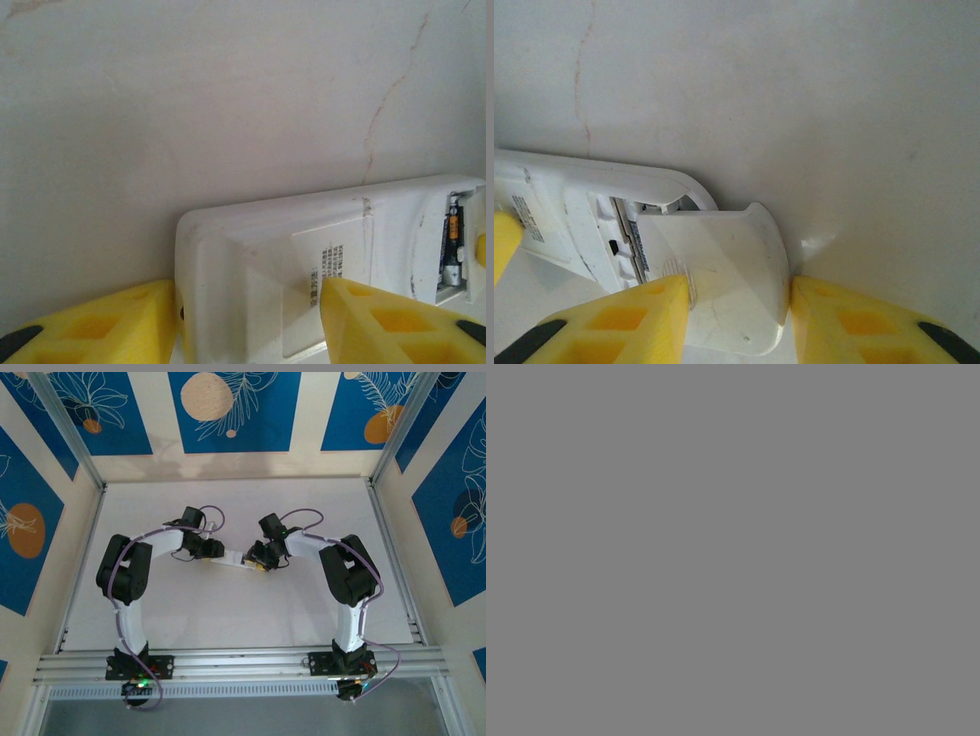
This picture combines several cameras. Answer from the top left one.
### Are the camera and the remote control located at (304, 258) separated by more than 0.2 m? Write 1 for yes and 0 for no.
0

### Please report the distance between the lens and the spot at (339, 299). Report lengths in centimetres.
It's 7.7 cm away.

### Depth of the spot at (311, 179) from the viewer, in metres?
Estimated at 0.106 m.

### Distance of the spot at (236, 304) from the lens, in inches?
3.1 in or so.

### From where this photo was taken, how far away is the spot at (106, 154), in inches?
3.0 in.

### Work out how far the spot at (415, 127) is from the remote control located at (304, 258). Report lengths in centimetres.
About 8.5 cm, straight-line.

